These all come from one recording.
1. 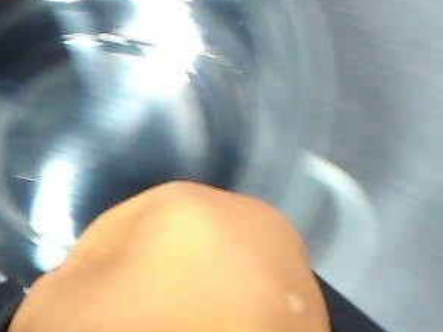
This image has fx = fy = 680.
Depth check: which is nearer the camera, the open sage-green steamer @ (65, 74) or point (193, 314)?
point (193, 314)

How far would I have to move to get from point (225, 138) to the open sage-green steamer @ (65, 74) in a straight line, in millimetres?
113 millimeters

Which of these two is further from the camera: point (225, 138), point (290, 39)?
point (225, 138)

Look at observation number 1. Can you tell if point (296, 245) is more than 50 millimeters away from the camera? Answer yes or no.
yes

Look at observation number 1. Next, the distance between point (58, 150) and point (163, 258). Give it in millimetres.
346 millimeters

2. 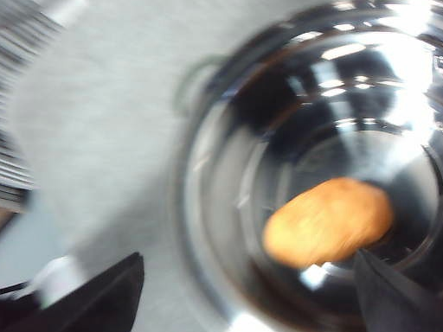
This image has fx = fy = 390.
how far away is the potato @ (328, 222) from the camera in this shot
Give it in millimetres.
258 millimeters

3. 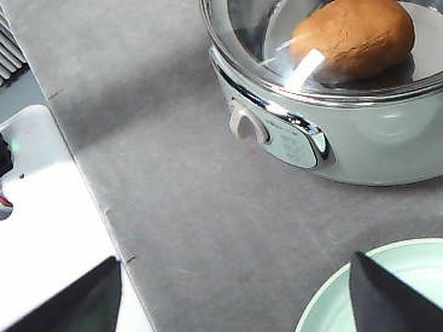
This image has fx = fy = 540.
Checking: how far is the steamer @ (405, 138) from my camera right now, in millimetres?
343 millimeters

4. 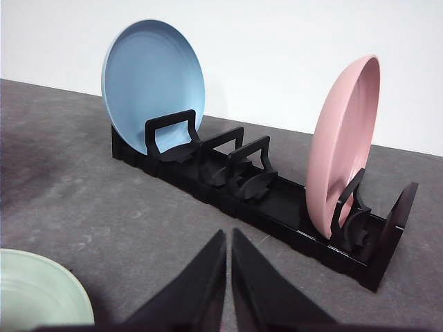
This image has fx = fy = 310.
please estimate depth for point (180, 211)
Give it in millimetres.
390 millimeters

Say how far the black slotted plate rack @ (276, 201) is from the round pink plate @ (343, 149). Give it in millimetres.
112 millimeters

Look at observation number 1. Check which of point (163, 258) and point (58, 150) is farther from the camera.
point (58, 150)

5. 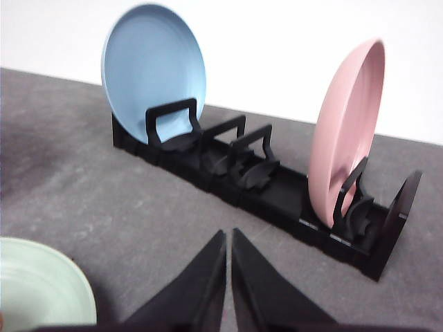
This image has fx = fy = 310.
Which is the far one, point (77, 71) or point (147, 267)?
point (77, 71)

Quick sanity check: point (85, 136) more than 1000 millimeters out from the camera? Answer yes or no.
no

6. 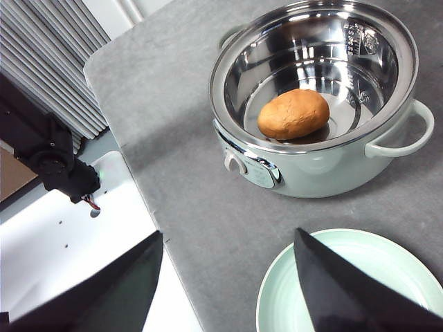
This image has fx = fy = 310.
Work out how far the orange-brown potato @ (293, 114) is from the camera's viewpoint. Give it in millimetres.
390 millimeters

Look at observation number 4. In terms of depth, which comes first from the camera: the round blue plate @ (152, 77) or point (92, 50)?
the round blue plate @ (152, 77)

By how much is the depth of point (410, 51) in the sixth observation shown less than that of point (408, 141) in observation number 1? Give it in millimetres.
101 millimeters

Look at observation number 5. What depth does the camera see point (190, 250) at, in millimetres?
316 millimeters

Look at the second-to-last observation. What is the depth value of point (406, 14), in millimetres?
590 millimeters

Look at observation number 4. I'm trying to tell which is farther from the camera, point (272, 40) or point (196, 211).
point (272, 40)

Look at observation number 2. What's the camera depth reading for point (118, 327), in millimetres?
106 millimeters

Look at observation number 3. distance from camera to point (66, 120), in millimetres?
574 millimeters

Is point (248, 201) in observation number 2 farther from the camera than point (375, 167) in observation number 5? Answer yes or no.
no

